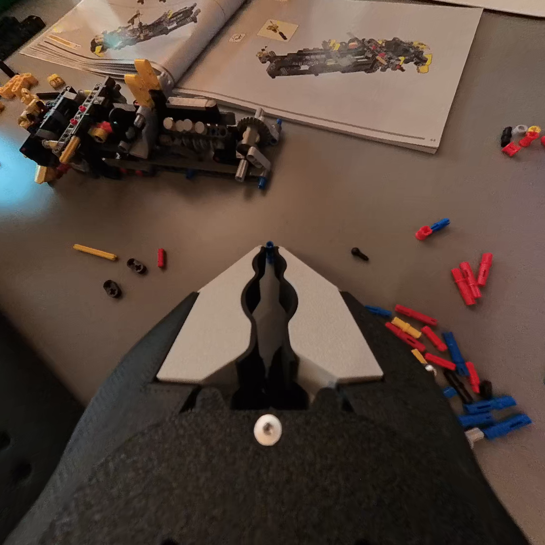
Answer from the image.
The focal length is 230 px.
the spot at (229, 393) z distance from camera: 7.3 centimeters.
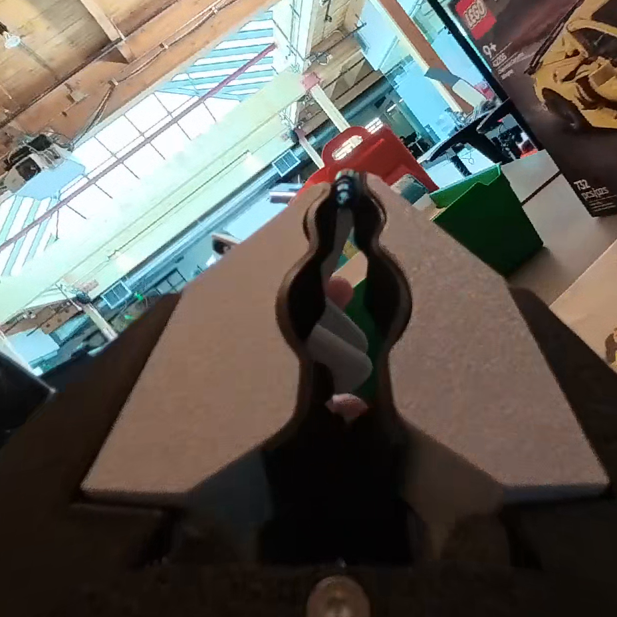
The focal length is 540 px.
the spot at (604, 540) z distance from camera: 6.0 centimeters.
